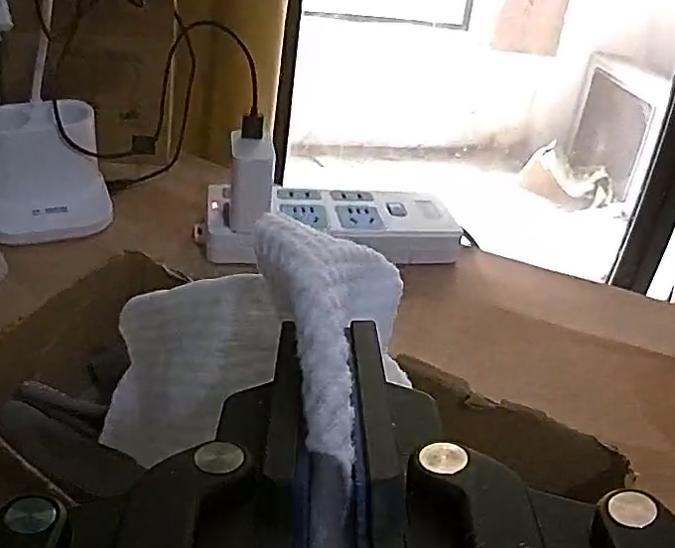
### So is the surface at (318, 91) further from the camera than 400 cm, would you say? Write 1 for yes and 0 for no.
0

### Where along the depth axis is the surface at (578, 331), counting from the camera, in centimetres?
Approx. 40.0 cm

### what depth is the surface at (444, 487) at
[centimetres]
Approx. 7.8 cm

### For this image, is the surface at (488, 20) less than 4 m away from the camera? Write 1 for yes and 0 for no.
1

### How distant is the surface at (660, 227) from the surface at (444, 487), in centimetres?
Approx. 129.1 cm

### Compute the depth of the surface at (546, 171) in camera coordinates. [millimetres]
Approx. 2063 mm

